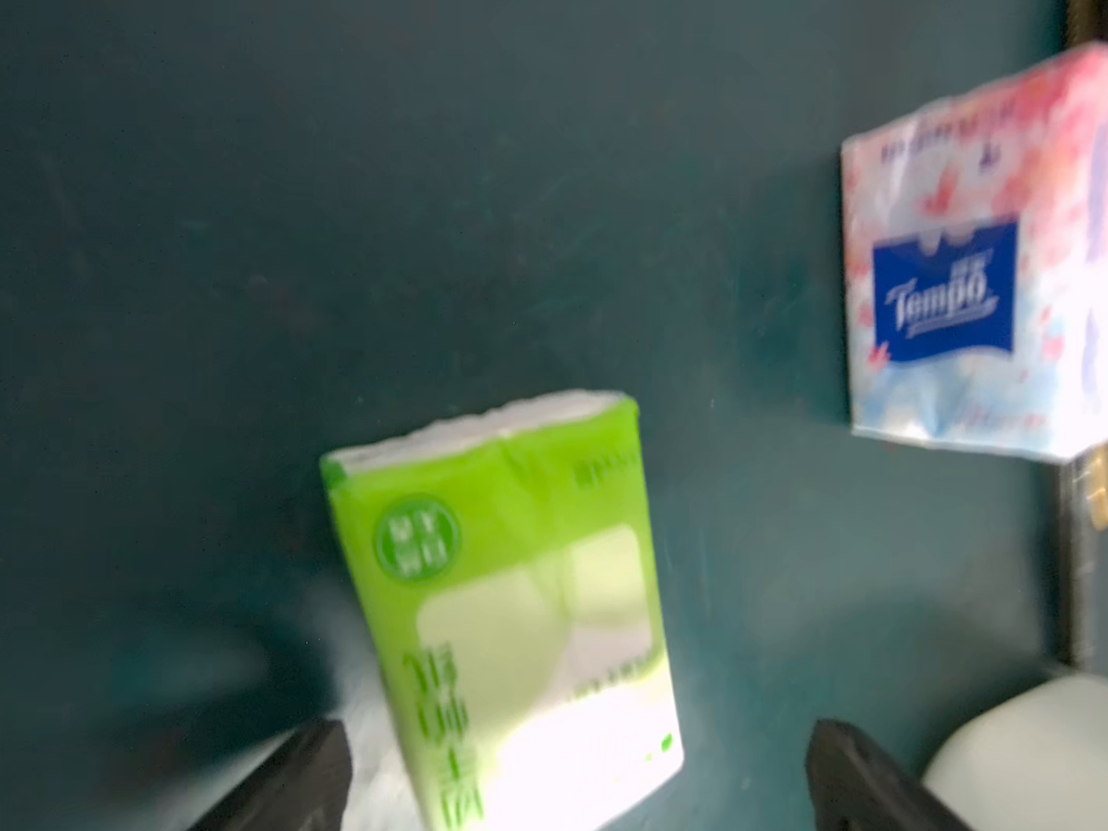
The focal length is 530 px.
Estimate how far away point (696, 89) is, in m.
0.119
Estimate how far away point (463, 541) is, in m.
0.077
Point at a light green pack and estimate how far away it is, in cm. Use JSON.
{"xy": [512, 636], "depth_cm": 8.2}
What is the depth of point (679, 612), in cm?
13.8
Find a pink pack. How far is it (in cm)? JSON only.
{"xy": [979, 276], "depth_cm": 11.4}
